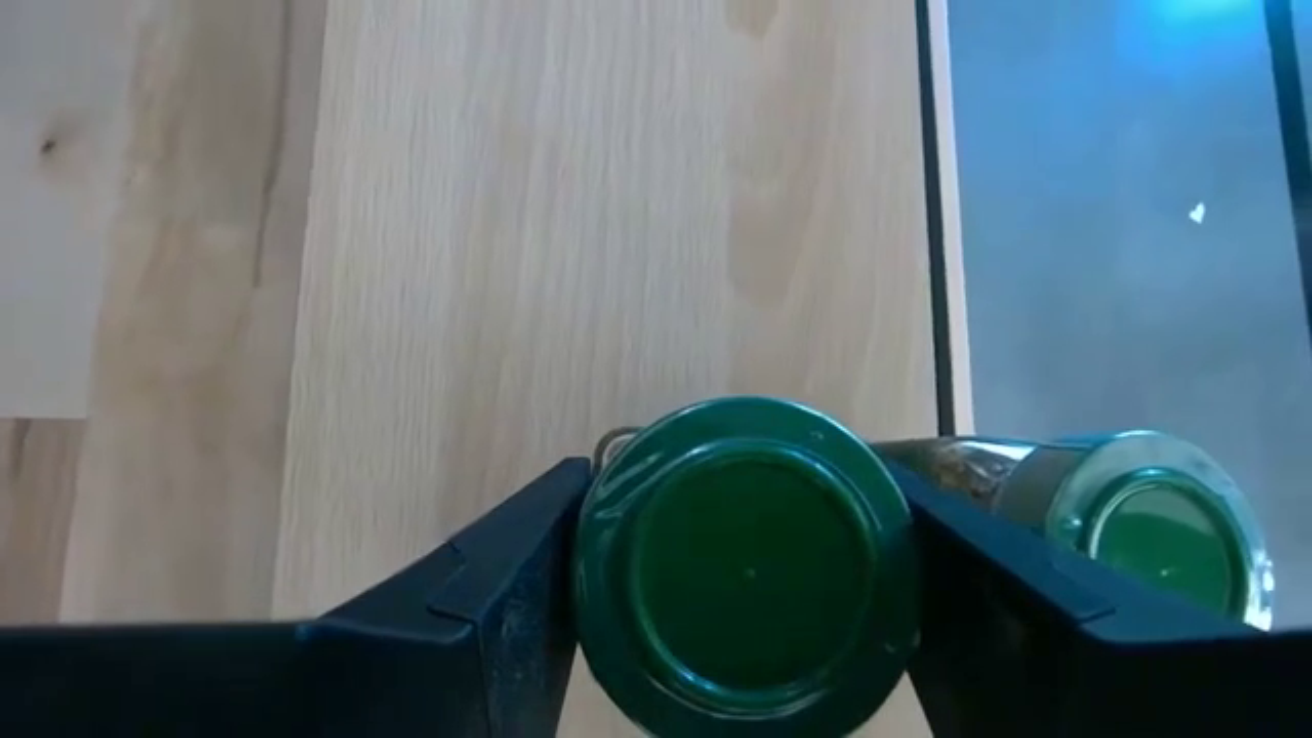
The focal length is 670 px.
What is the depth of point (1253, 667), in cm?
4.2
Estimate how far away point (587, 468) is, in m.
0.101
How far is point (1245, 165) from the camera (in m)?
1.176
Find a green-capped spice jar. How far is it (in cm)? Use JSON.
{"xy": [749, 585], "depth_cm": 8.0}
